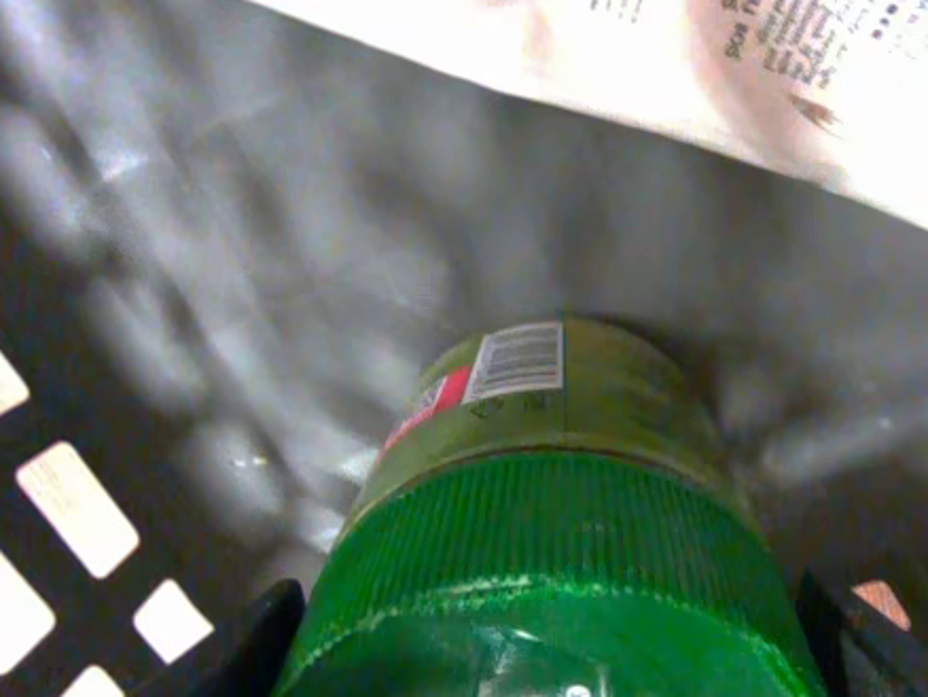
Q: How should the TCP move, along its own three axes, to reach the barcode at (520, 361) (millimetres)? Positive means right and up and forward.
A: (-5, 24, 31)
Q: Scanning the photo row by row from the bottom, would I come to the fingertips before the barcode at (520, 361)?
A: yep
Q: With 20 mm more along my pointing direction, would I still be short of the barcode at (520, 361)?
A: yep
